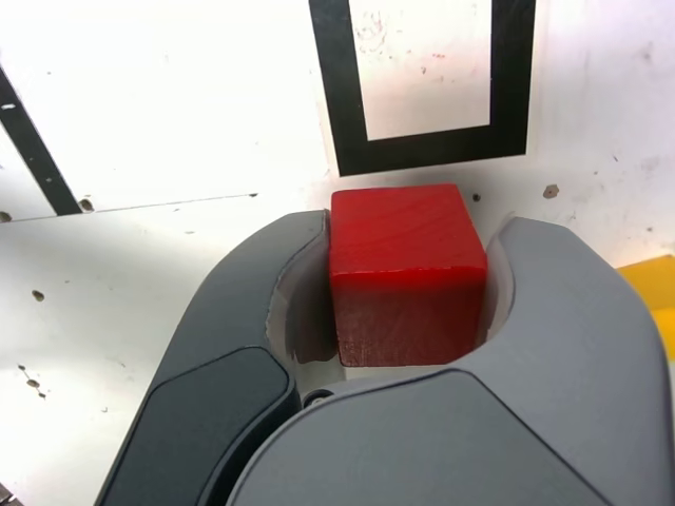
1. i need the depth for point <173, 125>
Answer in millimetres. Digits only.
224
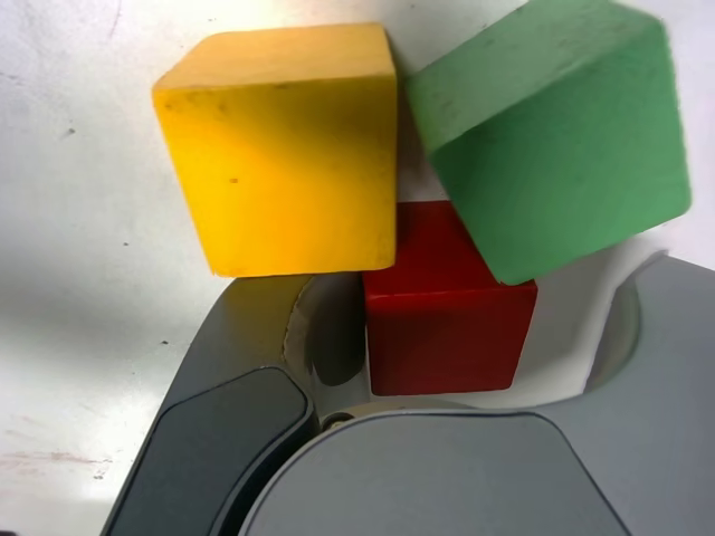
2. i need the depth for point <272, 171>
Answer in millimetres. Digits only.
80
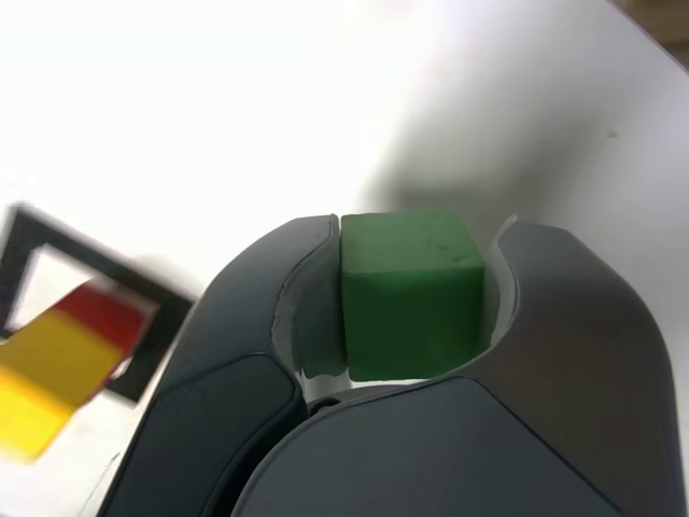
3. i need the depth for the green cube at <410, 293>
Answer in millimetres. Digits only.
107
